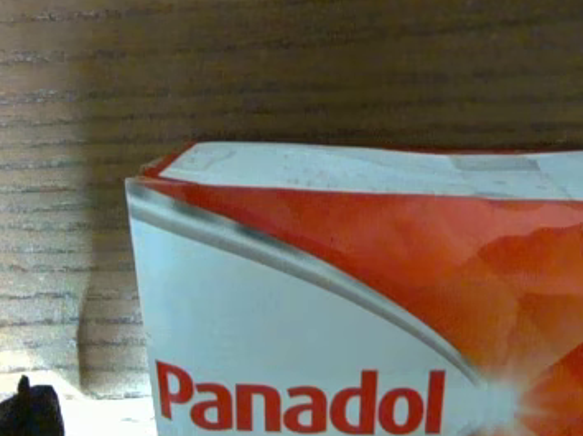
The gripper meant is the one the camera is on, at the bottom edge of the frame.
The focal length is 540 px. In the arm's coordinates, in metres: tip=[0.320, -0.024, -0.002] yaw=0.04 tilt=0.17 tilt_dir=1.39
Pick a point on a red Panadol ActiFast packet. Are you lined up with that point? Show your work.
Red Panadol ActiFast packet: pixel (412, 303)
Spot straight below the gripper: (323, 433)
Error right in the image ~ 0.009 m
Error up in the image ~ 0.035 m
Image right, in the arm's axes = (cos(yaw), sin(yaw)) = (cos(0.04), sin(0.04)) = (0.999, 0.040)
Image up, in the arm's axes = (-sin(yaw), cos(yaw)) = (-0.040, 0.999)
Move = error right * image right + error up * image up = 0.009 * (0.999, 0.040) + 0.035 * (-0.040, 0.999) = (0.008, 0.035) m
Goal = tip + move = (0.320, -0.024) + (0.008, 0.035) = (0.328, 0.011) m
Distance to move = sqrt(0.008**2 + 0.035**2) = 0.036 m
Lined up (within 0.02 m)? 0.036 >= 0.02, so no
